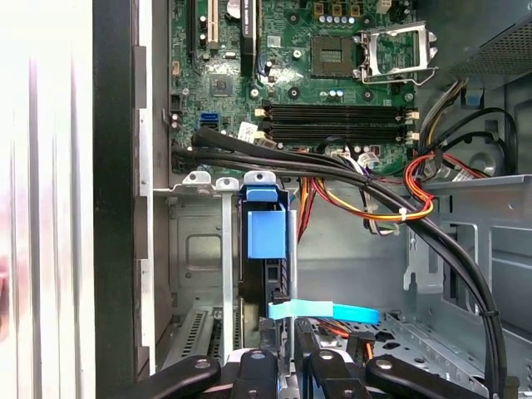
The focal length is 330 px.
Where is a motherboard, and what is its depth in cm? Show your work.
Pixel: (264, 74)
Endpoints: (171, 84), (414, 86)
Apparent size = √((414 - 171)² + (86 - 84)²) = 243 px
Physical size ≈ 24.3 cm
Depth = focal length × physical size / apparent size = 330 × 24.3 / 243 = 33.0 cm
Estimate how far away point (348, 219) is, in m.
0.347
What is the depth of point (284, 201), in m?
0.196
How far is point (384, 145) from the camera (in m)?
0.332
